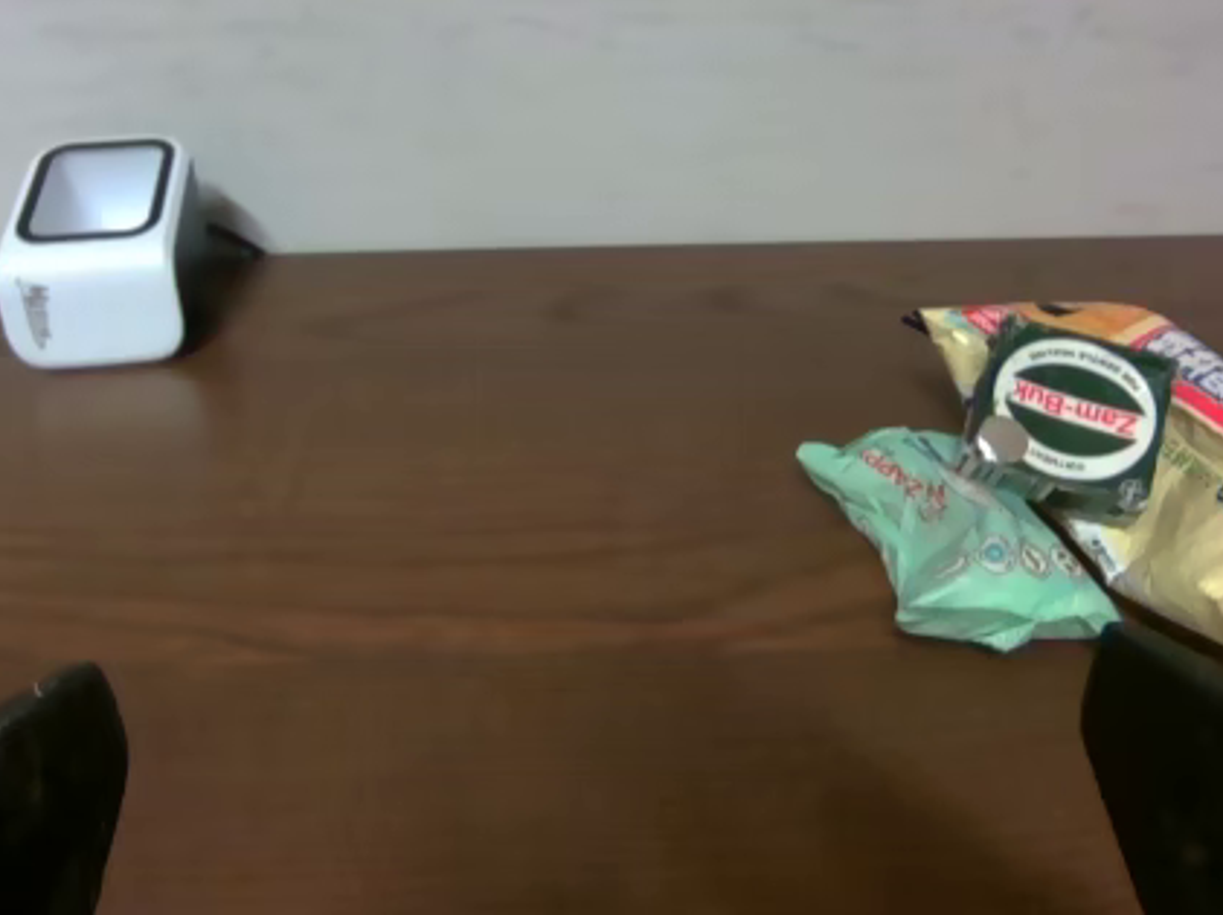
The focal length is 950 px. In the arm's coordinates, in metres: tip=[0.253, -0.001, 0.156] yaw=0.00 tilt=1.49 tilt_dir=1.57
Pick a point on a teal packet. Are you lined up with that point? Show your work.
Teal packet: pixel (992, 585)
Where the gripper would land if it went straight down: below the image
Offset right in the image ≈ 0.132 m
Offset up in the image ≈ 0.171 m
Image right, in the arm's axes = (cos(yaw), sin(yaw)) = (cos(0.00), sin(0.00)) = (1.000, 0.000)
Image up, in the arm's axes = (-sin(yaw), cos(yaw)) = (0.000, 1.000)
Move = offset right × image right + offset up × image up = 0.132 × (1.000, 0.000) + 0.171 × (0.000, 1.000) = (0.132, 0.171) m
Goal = tip + move = (0.253, -0.001) + (0.132, 0.171) = (0.385, 0.170) m
Length of the move = √(0.132² + 0.171²) = 0.216 m
Lined up (within 0.02 m)? 0.216 ≥ 0.02, so no
